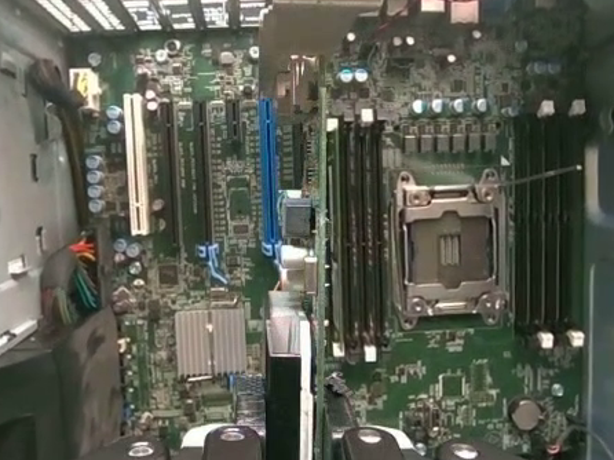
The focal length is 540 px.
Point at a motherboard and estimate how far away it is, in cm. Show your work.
Location: (452, 135)
Endpoints: (108, 232), (580, 220)
Apparent size = sqrt((580 - 108)**2 + (232 - 220)**2) = 472 px
Physical size ~ 30.7 cm
Distance = focal length * physical size / apparent size = 540 * 30.7 / 472 = 35.1 cm
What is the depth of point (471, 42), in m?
0.344
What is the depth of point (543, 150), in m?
0.349
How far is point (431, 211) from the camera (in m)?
0.346
